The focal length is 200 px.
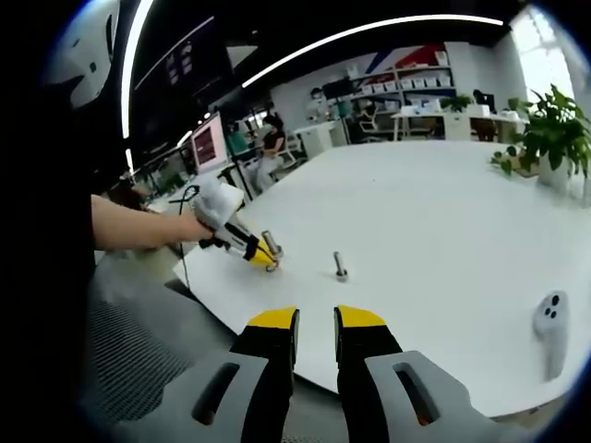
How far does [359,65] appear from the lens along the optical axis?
4.168 metres

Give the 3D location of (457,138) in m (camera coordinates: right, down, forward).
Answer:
(2.125, -1.167, 2.014)

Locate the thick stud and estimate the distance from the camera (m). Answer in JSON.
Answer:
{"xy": [271, 243], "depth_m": 0.416}

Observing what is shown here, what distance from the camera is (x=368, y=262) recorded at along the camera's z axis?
1.117ft

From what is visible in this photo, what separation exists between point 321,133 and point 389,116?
2364 millimetres

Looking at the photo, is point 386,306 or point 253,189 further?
point 253,189

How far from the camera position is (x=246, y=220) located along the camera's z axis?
677 millimetres

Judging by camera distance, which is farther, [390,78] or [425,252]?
[390,78]

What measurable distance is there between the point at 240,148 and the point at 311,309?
2.073 meters

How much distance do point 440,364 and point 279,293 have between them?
29.1 centimetres

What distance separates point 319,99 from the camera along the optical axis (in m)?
4.628

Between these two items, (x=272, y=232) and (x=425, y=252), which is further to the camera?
(x=272, y=232)

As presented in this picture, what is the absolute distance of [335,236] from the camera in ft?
1.443

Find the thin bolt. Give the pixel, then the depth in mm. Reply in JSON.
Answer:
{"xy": [340, 266], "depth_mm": 314}

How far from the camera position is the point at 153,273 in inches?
81.88

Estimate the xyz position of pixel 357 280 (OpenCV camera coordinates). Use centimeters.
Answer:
(8.3, 10.2, 31.6)

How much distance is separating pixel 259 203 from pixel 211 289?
0.440m

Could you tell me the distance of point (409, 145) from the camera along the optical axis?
911mm

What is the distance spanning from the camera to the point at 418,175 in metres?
0.574
